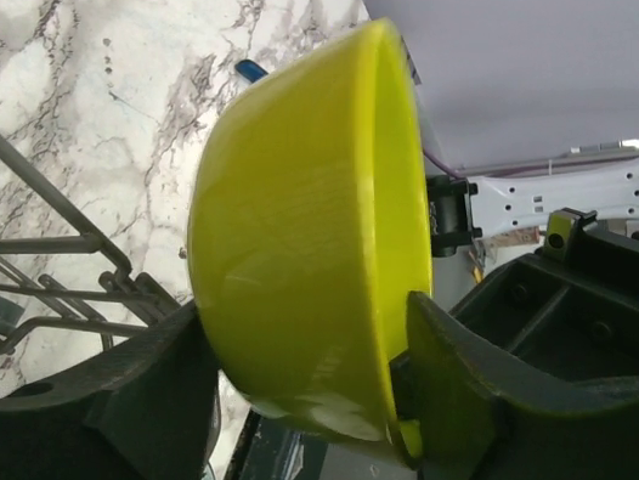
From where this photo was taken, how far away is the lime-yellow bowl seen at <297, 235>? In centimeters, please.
It's about 8.8 centimeters away.
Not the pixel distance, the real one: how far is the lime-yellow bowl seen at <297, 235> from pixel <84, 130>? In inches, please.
Approximately 10.7 inches.
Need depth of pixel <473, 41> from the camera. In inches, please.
Around 27.1 inches.
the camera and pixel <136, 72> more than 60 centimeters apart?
No
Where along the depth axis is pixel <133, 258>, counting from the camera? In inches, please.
Approximately 13.1 inches.
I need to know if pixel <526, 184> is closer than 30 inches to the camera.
Yes
